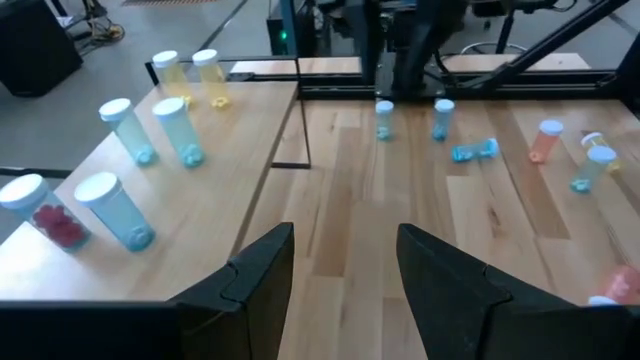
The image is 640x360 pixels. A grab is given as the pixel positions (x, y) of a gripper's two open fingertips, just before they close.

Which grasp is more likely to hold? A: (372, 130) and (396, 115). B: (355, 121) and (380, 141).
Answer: A

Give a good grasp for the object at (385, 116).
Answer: [[369, 121], [397, 122]]

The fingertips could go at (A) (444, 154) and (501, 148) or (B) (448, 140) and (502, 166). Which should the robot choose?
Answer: A

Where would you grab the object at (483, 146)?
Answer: [[445, 154], [502, 149]]

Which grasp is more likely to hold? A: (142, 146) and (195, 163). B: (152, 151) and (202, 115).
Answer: B

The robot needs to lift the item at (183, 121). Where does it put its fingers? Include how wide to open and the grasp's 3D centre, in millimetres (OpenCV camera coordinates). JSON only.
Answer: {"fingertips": [[152, 144], [210, 122]], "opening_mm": 54, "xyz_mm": [-127, -45, 293]}

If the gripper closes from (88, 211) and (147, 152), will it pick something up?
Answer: No

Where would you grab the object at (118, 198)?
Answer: [[86, 237], [150, 195]]

